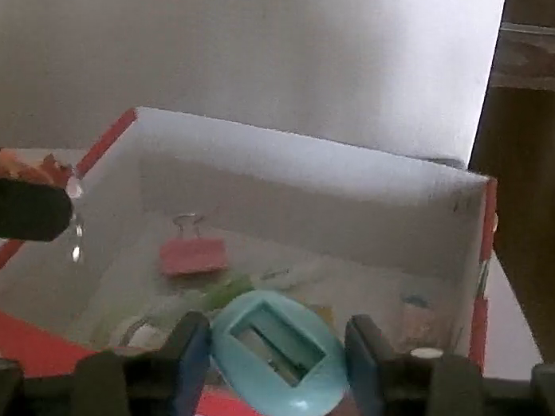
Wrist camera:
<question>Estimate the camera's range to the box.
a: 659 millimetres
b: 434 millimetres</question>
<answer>b</answer>
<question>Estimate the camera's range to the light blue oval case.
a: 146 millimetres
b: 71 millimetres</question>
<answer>a</answer>
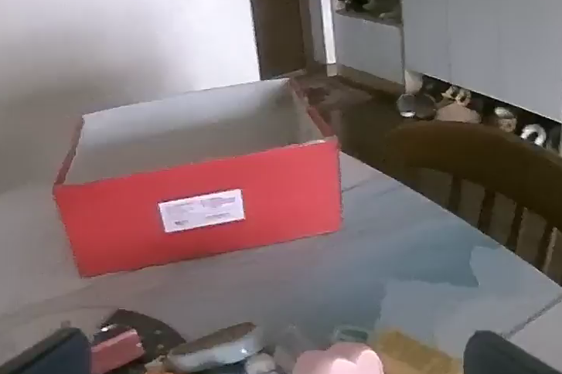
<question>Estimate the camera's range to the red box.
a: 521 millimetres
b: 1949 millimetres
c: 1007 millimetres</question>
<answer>a</answer>
